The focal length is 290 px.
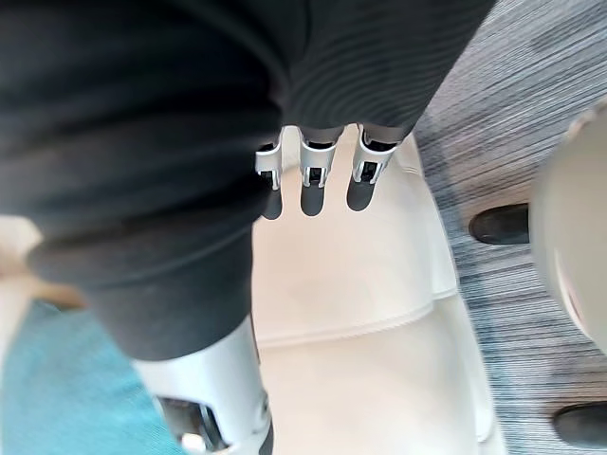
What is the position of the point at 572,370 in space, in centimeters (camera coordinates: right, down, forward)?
(46.6, 22.2, 47.6)

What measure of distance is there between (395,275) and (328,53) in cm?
27.1

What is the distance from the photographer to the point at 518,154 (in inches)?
19.71

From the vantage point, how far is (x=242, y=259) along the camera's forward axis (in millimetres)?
73

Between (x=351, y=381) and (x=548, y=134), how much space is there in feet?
1.729

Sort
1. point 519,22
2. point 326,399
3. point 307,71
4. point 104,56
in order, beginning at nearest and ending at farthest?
point 104,56, point 307,71, point 326,399, point 519,22

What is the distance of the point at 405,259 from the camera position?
31.9 cm

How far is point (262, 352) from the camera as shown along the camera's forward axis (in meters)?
0.301

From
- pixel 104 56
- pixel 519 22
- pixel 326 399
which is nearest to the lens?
pixel 104 56

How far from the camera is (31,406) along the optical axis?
0.316 meters

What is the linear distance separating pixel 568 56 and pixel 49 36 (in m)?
0.693

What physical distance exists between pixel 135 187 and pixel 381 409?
290 millimetres

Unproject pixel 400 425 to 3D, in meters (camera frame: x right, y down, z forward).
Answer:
(0.096, 0.172, 0.265)

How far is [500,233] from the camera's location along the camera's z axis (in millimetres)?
497

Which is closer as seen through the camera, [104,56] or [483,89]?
[104,56]

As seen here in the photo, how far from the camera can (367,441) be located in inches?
10.23

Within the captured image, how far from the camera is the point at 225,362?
0.078 m

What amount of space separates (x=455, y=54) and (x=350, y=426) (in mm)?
291

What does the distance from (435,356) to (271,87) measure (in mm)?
331

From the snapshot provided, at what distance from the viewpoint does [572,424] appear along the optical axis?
18.40 inches

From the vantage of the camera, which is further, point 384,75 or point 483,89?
point 483,89

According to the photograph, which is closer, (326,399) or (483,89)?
(326,399)

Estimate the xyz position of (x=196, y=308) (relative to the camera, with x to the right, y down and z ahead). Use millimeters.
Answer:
(-24, 17, 68)
